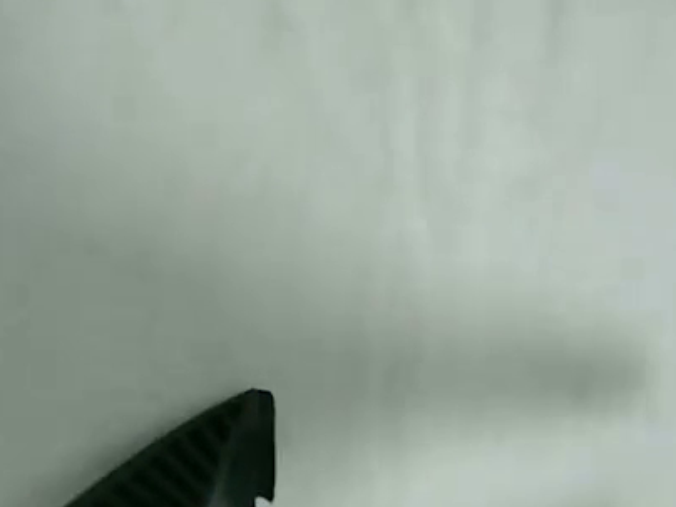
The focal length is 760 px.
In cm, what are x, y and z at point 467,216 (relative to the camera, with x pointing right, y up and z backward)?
(2.0, 0.6, -12.1)

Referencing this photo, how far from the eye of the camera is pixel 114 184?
111 mm

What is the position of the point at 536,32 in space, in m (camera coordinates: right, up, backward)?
(0.029, 0.033, -0.118)

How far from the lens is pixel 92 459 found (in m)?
0.117

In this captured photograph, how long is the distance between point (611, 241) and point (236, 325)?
6.2 cm

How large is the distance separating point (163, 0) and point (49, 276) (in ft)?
0.142

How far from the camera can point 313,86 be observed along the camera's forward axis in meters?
0.114

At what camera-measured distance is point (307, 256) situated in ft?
0.386

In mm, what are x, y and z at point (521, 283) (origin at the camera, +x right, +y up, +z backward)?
(29, -5, -124)

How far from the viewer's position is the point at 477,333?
12.5cm

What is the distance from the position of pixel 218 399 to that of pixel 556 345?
0.056m

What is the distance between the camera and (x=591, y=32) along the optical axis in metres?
0.120

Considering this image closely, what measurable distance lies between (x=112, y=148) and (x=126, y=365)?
0.033 m

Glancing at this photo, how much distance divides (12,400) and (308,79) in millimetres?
67

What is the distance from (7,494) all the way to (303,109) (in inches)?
2.99

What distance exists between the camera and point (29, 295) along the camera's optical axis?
11.2 cm

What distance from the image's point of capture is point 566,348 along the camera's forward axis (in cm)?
12.8

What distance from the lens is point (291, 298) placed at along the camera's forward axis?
0.389 feet
